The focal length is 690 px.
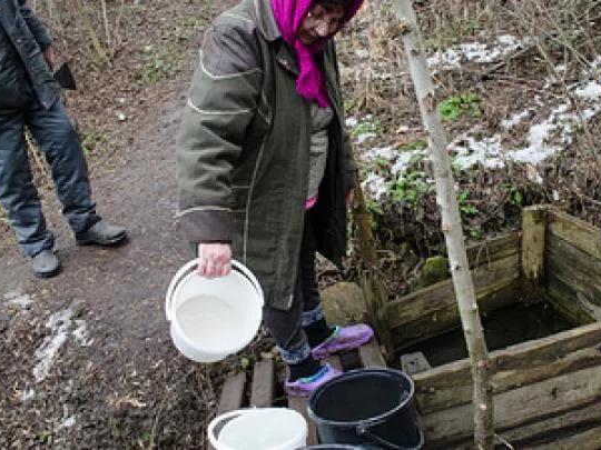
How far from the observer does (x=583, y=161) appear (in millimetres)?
4015

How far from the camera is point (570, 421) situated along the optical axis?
3.11m

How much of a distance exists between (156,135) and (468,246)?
3957 mm

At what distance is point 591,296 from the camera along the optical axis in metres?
3.87

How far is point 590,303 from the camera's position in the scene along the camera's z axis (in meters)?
3.89

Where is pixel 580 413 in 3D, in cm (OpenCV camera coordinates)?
(129, 87, 310)

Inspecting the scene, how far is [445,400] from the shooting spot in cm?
292

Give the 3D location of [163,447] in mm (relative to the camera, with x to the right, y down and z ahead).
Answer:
(-662, 1074, 3357)

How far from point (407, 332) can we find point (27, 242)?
245 cm

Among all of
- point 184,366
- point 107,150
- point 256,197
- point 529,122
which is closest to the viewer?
point 256,197

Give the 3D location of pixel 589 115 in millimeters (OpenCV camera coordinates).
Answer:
(1901, -726, 4438)

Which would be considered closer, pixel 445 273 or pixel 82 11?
pixel 445 273

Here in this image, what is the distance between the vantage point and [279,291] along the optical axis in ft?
8.63

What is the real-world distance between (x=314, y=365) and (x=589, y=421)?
132 centimetres

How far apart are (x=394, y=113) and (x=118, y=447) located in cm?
326

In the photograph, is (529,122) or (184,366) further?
(529,122)

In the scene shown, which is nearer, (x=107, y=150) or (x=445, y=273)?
(x=445, y=273)

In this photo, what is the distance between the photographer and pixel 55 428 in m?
3.46

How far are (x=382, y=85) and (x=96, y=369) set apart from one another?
10.9 ft

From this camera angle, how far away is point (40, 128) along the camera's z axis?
14.1ft

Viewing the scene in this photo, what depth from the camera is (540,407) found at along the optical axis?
3026mm

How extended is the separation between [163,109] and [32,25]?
3.15 m

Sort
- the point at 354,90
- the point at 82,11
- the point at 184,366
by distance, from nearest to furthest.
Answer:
the point at 184,366 → the point at 354,90 → the point at 82,11
